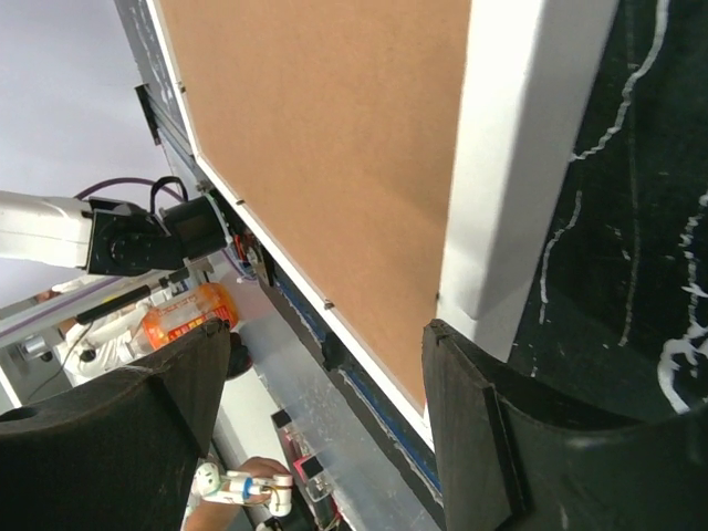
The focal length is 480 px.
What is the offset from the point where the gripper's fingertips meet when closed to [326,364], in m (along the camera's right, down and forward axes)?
(-0.012, 0.062, 0.242)

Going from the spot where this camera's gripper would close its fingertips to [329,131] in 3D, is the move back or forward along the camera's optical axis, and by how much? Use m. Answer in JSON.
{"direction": "forward", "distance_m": 0.047}

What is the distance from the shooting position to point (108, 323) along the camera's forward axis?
1.35 metres

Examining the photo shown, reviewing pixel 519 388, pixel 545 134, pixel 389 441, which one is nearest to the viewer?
pixel 519 388

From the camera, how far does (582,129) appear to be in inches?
4.84

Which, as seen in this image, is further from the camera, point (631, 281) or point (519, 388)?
point (631, 281)

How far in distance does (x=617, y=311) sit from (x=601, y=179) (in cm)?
3.9

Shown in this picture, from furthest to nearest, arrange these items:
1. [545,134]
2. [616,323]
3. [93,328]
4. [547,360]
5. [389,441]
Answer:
[93,328], [389,441], [547,360], [616,323], [545,134]

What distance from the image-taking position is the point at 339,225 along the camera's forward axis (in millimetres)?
227

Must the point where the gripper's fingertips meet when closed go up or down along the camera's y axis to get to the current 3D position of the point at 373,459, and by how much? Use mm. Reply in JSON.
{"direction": "down", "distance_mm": 163}

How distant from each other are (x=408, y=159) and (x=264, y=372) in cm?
77.1

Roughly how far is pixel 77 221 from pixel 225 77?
0.24m

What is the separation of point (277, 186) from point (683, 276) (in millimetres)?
213

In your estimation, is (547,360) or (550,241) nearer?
(550,241)

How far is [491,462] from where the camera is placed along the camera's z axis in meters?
0.08

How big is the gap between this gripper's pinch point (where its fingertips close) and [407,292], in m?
0.06

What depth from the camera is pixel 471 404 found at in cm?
9.2

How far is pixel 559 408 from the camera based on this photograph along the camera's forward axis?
0.07 metres

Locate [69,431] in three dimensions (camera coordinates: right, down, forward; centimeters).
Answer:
(-3.7, 2.2, 6.2)

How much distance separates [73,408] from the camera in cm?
7.4

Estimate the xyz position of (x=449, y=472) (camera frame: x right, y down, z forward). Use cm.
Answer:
(2.2, 4.8, 11.1)

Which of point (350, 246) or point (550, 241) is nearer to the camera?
point (550, 241)

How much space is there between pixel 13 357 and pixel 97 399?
3.416 ft

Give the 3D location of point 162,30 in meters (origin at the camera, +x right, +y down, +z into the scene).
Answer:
(-0.141, -0.172, 0.348)

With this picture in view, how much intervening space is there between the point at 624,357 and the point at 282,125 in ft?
0.58

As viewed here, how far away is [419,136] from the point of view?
147mm

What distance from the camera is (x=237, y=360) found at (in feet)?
2.97
